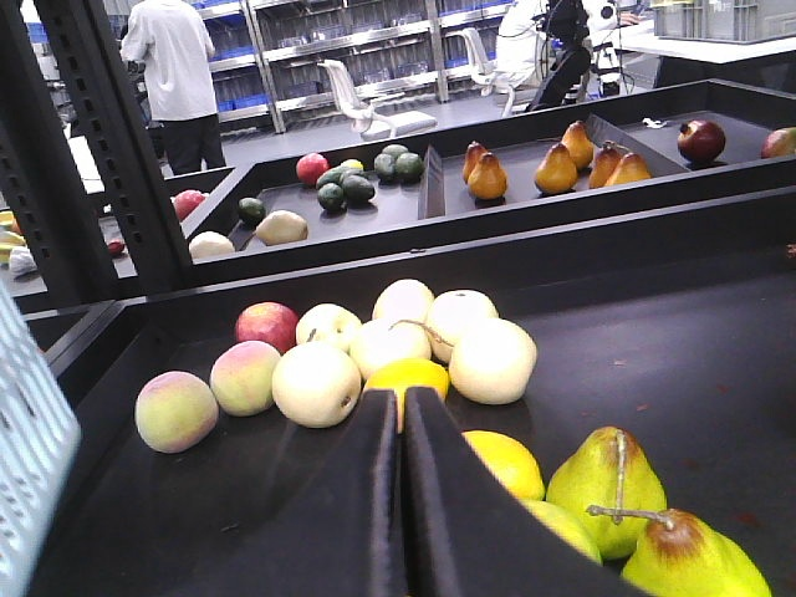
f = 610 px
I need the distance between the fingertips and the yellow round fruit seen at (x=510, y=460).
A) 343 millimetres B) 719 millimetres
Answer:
A
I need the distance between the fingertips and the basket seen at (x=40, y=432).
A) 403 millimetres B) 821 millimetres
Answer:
A
